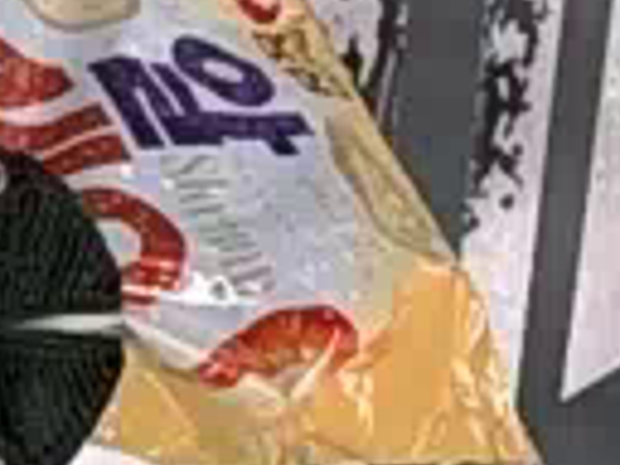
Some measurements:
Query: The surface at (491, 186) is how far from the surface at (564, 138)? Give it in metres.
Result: 0.41
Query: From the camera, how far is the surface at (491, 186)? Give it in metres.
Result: 2.54
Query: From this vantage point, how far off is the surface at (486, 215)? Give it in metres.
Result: 2.55
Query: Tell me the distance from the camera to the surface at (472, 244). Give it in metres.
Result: 2.52
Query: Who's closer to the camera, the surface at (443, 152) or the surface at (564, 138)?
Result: surface at (443, 152)
